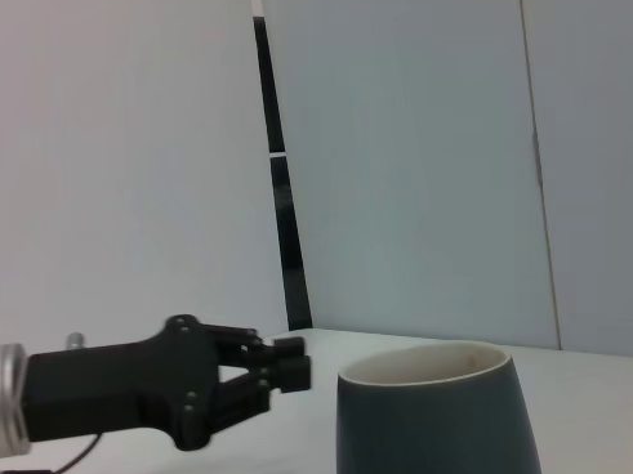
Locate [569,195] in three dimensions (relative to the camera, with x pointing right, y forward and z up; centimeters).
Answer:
(22.6, 69.0, 3.8)

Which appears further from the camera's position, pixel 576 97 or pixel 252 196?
pixel 252 196

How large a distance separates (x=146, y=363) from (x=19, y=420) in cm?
6.3

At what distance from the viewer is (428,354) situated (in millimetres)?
408

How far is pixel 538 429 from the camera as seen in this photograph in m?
0.509

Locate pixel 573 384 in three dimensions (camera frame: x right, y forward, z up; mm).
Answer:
(201, 602, -116)

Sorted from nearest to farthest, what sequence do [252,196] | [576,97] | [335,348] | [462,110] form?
[576,97] < [462,110] < [335,348] < [252,196]

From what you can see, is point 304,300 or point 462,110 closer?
point 462,110

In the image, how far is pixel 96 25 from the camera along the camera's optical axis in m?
0.885

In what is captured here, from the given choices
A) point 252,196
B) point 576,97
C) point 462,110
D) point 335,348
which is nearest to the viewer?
point 576,97

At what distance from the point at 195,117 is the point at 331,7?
0.210 metres

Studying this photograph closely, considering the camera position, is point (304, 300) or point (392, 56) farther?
point (304, 300)

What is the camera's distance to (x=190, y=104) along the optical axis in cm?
95.6

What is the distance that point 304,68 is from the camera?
0.981 metres

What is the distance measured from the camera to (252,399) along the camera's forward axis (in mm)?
406

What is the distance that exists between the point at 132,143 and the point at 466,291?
410mm

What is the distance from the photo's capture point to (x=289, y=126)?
1.026 metres

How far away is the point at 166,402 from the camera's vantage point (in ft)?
1.277

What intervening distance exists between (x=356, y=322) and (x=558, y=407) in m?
0.436

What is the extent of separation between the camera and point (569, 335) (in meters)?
0.710

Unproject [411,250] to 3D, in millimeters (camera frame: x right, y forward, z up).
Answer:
(107, 867, -15)

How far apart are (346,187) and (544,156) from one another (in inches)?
11.63

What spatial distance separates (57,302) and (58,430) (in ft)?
1.540
